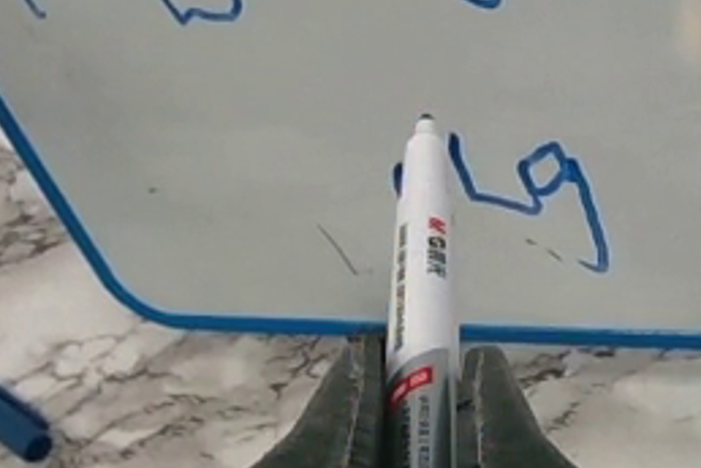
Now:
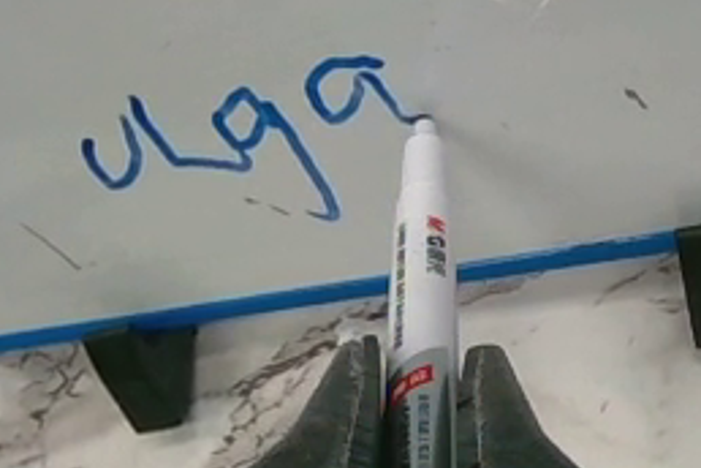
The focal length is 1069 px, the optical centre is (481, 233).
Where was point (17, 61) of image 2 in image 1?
[362, 86]
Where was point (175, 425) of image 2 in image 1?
hidden
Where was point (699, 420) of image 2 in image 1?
out of view
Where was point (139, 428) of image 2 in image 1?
hidden
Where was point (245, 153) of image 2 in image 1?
[539, 199]
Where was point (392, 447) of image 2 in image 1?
on the gripper
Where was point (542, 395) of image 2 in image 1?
out of view
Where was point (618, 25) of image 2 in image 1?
out of view
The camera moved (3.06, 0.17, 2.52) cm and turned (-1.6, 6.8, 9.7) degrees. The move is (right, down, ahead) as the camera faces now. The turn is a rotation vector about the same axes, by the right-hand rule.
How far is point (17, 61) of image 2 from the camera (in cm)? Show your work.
Match in image 1: (362, 86)
Lens distortion: small
Without the rotation = (362, 86) rotated by (1.6, -6.8, -9.7) degrees = (205, 86)
Shift in x = 205 − 17 = 188 px
Pixels from centre = 205 − 481 = -276 px
Depth = (focal length × move right − pixels from centre × move ahead) / shift = (1069 × 3.06 − (-276) × 2.52) / 188 = (3271.14 − (-695.52)) / 188 = 3966.66 / 188 = 21.1 cm
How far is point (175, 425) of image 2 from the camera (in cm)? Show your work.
Match in image 1: hidden, so can't triangulate
Estimated depth ≈ 26.5 cm
